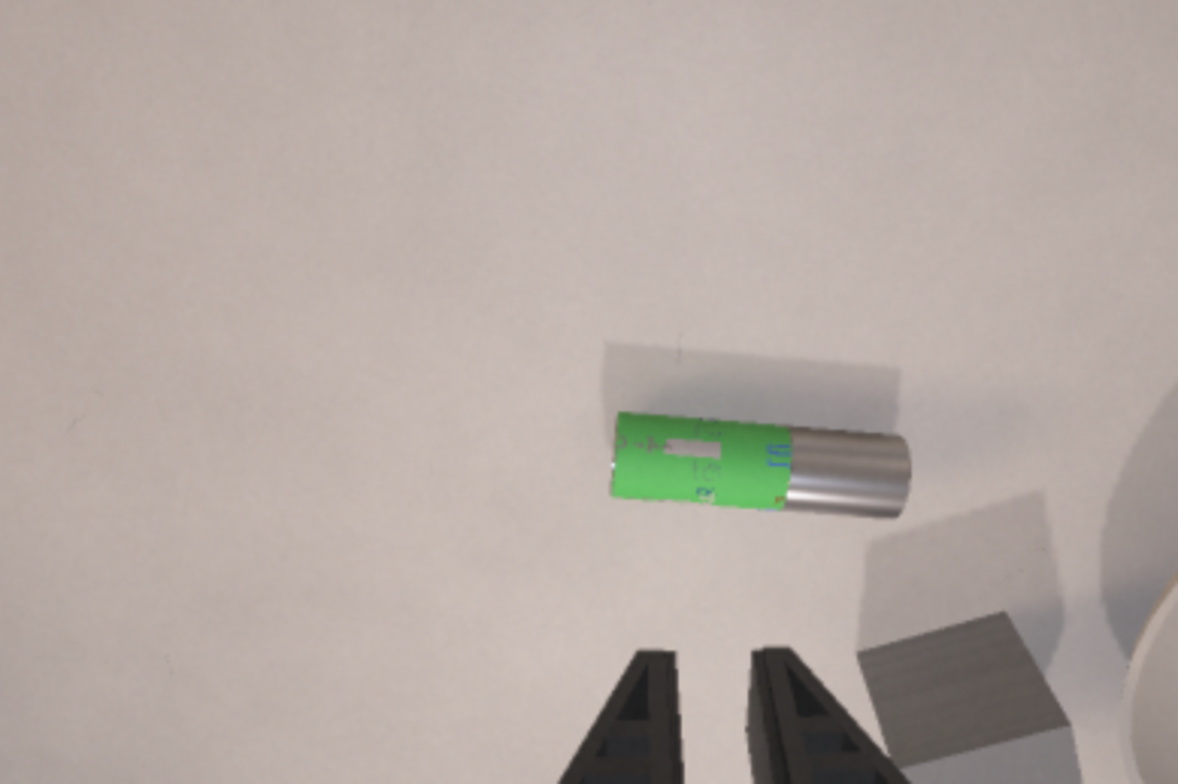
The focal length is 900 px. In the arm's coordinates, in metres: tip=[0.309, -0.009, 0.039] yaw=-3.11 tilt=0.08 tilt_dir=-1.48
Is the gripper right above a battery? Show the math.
Battery: at (758, 467)
Going straight down, the gripper lands at: (676, 368)
Gap right in the picture: about 0.018 m
Gap up in the picture: about -0.017 m
Picture right, in the arm's axes = (cos(yaw), sin(yaw)) = (cos(-3.11), sin(-3.11)) = (-1.000, -0.032)
Picture up, in the arm's axes = (-sin(yaw), cos(yaw)) = (0.032, -1.000)
Move = gap right * picture right + gap up * picture up = 0.018 * (-1.000, -0.032) + (-0.017) * (0.032, -1.000) = (-0.019, 0.016) m
Goal = tip + move = (0.309, -0.009) + (-0.019, 0.016) = (0.290, 0.007) m
Distance to move = sqrt((-0.019)^2 + 0.016^2) = 0.025 m
Lined up (within 0.02 m)? 0.025 >= 0.02, so no
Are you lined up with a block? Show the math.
Block: at (979, 737)
Going straight down, the gripper lands at: (676, 368)
Gap right in the picture: about 0.074 m
Gap up in the picture: about -0.082 m
Picture right, in the arm's axes = (cos(yaw), sin(yaw)) = (cos(-3.11), sin(-3.11)) = (-1.000, -0.032)
Picture up, in the arm's axes = (-sin(yaw), cos(yaw)) = (0.032, -1.000)
Move = gap right * picture right + gap up * picture up = 0.074 * (-1.000, -0.032) + (-0.082) * (0.032, -1.000) = (-0.077, 0.080) m
Goal = tip + move = (0.309, -0.009) + (-0.077, 0.080) = (0.232, 0.071) m
Distance to move = sqrt((-0.077)^2 + 0.080^2) = 0.111 m
Lined up (within 0.02 m)? 0.111 >= 0.02, so no
